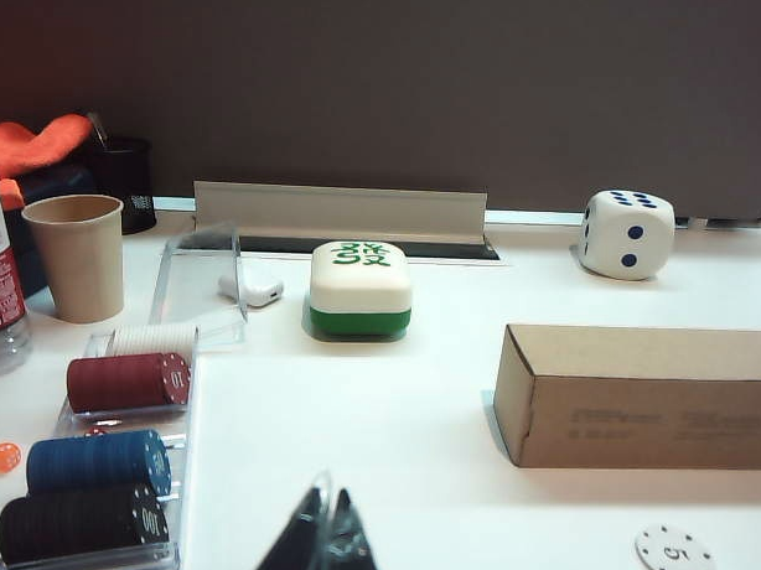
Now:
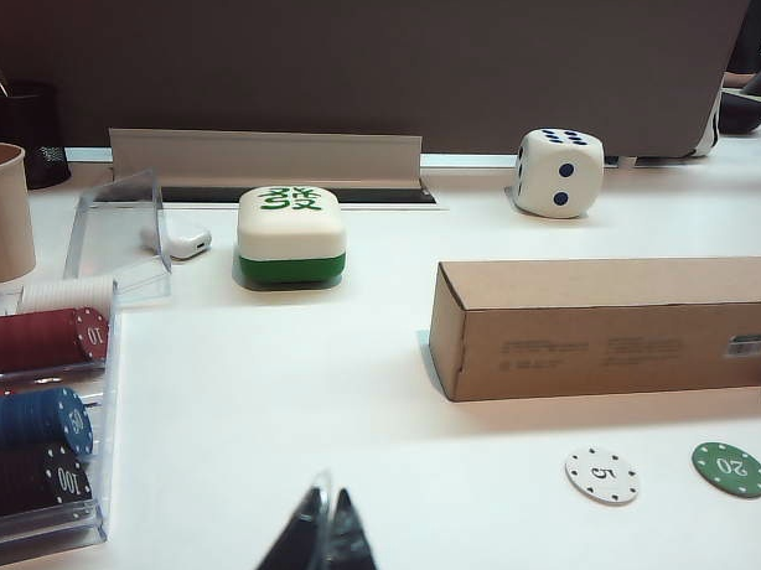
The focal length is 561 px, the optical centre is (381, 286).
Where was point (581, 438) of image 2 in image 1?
[653, 514]
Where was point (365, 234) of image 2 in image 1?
[430, 289]
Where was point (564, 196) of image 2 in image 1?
[633, 258]
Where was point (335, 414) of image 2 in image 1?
[399, 472]
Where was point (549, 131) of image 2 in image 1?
[618, 193]
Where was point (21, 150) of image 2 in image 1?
[120, 203]
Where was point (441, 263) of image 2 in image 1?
[509, 325]
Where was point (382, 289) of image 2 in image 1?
[446, 345]
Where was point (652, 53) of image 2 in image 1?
[725, 117]
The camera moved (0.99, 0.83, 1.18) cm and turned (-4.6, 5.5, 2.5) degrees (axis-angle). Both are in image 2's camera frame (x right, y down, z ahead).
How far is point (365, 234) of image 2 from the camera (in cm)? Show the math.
Same point in image 1: (430, 289)
Lens distortion: small
Corrected for the turn = (430, 289) rotated by (4.6, -5.5, -2.5) degrees = (375, 243)
Shift in x = 375 - 365 = 10 px
Pixels from centre = 375 - 381 = -6 px
Depth = (focal length * move right - pixels from centre * move ahead) / shift = (561 * 0.99 - (-6) * 1.18) / 10 = (555.39 - (-7.08)) / 10 = 562.47 / 10 = 56.2 cm
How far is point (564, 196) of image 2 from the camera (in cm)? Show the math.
Same point in image 1: (633, 258)
Lens distortion: small
Corrected for the turn = (633, 258) rotated by (4.6, -5.5, -2.5) degrees = (570, 205)
Shift in y = 205 - 196 = 9 px, too small to triangulate
Depth by eye ≈ 62.0 cm
